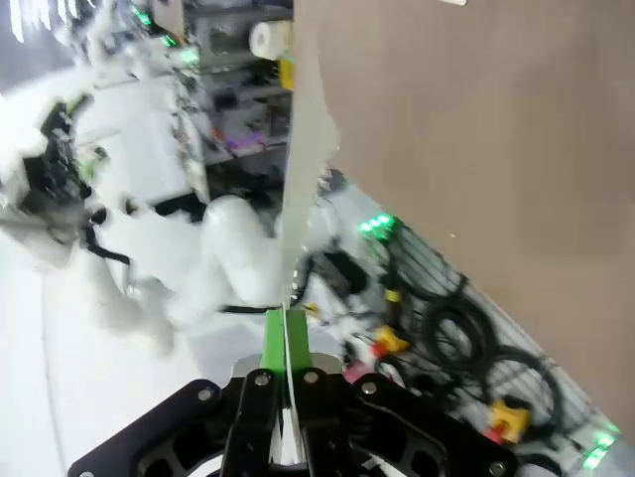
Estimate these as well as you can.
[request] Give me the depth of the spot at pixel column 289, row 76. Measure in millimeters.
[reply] Relative to the camera, the spot at pixel column 289, row 76 sits at a depth of 2057 mm.
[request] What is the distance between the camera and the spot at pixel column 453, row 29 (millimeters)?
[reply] Relative to the camera, the spot at pixel column 453, row 29 sits at a depth of 360 mm.
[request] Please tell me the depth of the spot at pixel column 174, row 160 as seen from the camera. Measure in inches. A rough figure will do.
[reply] The spot at pixel column 174, row 160 lies at roughly 95 in from the camera.
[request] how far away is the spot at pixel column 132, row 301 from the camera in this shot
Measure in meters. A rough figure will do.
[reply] Looking through the camera, the spot at pixel column 132, row 301 is about 0.79 m away.
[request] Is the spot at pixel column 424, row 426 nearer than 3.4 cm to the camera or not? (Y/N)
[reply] N
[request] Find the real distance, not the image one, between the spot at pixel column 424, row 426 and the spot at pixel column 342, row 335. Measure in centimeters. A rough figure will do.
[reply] Going straight from the spot at pixel column 424, row 426 to the spot at pixel column 342, row 335 covers 109 cm.
